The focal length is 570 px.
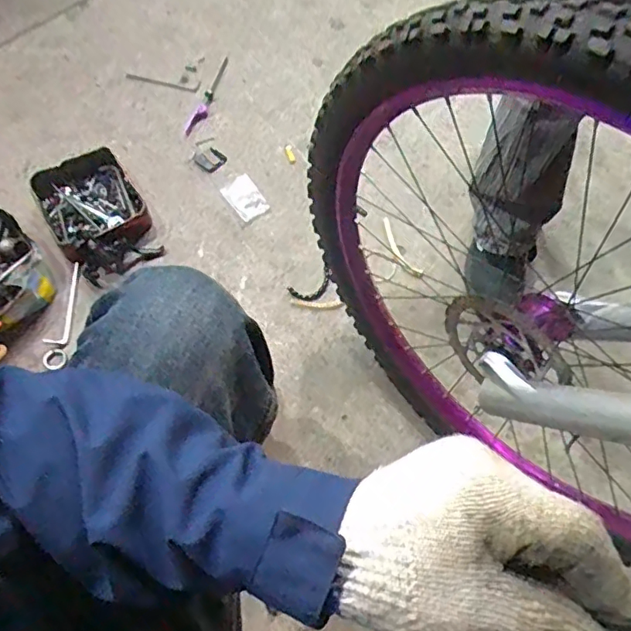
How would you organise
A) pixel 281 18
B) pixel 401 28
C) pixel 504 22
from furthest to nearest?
pixel 281 18 → pixel 401 28 → pixel 504 22

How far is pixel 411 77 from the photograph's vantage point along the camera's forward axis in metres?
0.48

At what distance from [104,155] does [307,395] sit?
0.52m

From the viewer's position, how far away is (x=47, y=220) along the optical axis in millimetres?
953

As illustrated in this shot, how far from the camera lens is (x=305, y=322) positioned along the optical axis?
94.3cm

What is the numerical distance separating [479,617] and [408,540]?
0.04m

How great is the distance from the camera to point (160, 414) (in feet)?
1.04

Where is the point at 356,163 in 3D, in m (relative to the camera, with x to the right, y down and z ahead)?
(0.045, -0.166, 0.620)

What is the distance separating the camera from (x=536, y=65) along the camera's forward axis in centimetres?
37.8

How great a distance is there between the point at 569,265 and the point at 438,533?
2.881 ft

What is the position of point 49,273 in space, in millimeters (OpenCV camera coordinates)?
(-434, -69, 927)

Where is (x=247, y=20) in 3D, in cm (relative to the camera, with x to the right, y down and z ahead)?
(-12.2, -53.1, 102.3)

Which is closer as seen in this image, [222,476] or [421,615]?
[421,615]

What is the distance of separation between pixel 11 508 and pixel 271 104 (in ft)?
2.90

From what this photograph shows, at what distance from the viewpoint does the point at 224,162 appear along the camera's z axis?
985 mm

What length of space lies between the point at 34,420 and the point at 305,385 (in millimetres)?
616

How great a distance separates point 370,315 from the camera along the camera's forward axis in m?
0.85

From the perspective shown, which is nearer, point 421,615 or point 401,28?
point 421,615

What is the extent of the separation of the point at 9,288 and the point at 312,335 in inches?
19.07

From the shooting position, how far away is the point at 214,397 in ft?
1.27

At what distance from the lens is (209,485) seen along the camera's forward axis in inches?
11.25

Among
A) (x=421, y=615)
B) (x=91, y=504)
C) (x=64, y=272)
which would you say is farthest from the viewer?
(x=64, y=272)

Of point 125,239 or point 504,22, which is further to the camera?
point 125,239
